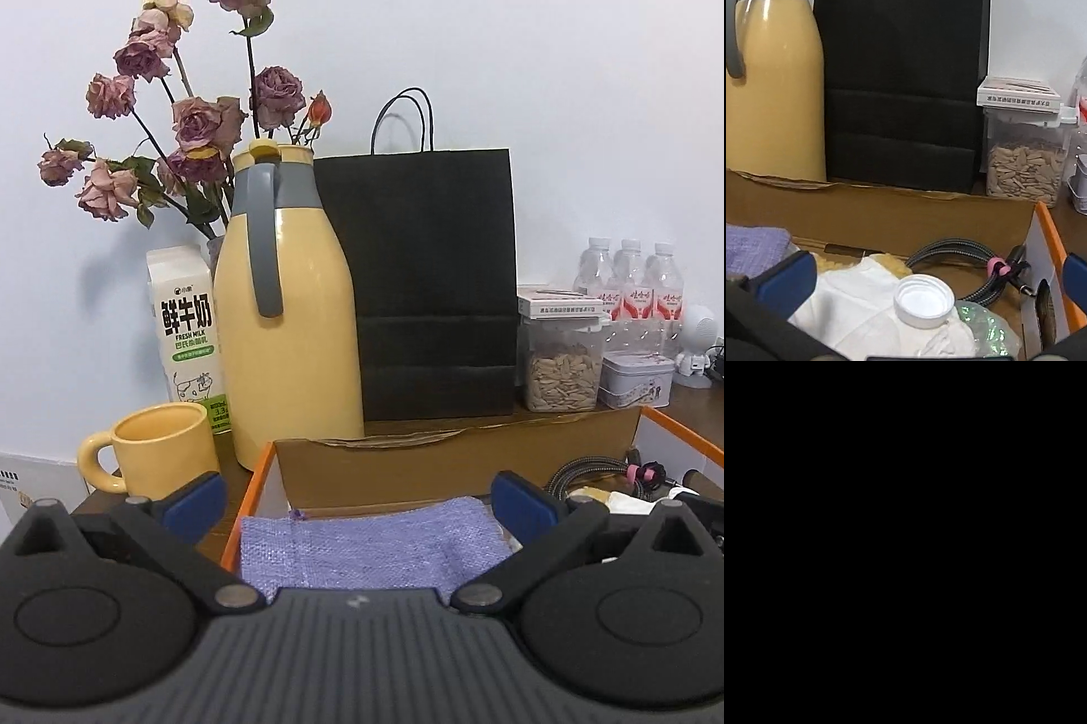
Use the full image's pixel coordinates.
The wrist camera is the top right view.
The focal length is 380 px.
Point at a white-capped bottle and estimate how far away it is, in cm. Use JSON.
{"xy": [924, 302], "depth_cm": 17.5}
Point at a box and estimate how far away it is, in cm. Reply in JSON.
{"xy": [1047, 220], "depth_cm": 27.2}
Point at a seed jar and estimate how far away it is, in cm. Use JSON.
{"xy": [1025, 154], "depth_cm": 46.3}
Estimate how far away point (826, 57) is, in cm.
51.4
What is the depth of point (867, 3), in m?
0.479
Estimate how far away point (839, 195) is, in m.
0.328
